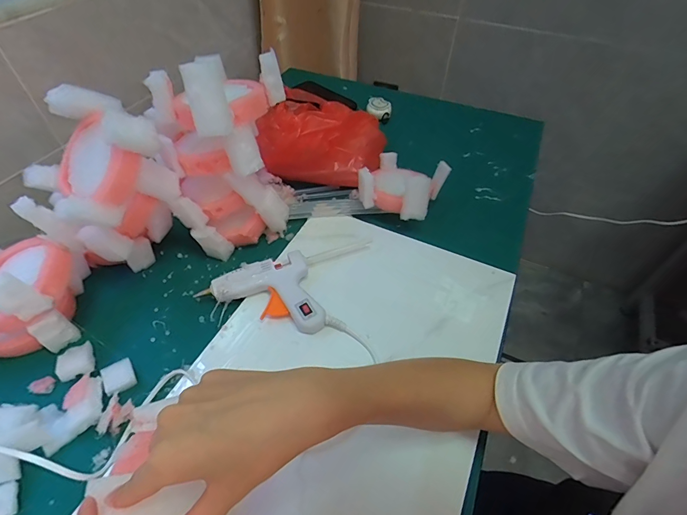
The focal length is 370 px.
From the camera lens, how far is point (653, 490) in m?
0.23

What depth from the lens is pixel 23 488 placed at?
32.7cm

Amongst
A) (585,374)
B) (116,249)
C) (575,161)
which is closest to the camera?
(585,374)

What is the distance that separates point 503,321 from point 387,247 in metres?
0.17

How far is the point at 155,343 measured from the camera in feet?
1.40

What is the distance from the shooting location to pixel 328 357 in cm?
42.1

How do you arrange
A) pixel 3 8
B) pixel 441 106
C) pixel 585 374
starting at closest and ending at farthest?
pixel 585 374, pixel 3 8, pixel 441 106

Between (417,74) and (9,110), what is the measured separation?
1.05 metres

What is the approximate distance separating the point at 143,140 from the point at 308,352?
277 mm

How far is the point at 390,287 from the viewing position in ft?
1.56

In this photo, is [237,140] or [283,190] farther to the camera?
[283,190]

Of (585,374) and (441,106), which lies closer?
(585,374)

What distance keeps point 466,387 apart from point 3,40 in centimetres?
69.4

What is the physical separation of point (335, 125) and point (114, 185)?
0.975 ft

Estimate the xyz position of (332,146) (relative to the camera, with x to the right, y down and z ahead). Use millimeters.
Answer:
(-16, -168, 558)

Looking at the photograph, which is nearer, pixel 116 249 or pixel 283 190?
pixel 116 249

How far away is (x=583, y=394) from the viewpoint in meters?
0.26

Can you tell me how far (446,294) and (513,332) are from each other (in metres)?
0.97

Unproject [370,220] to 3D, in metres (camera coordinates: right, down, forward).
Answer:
(0.040, -0.054, 0.549)

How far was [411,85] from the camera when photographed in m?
1.24

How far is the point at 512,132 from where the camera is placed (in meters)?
0.73

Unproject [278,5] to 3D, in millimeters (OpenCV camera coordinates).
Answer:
(-161, -627, 915)

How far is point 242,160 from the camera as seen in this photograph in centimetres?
41.7
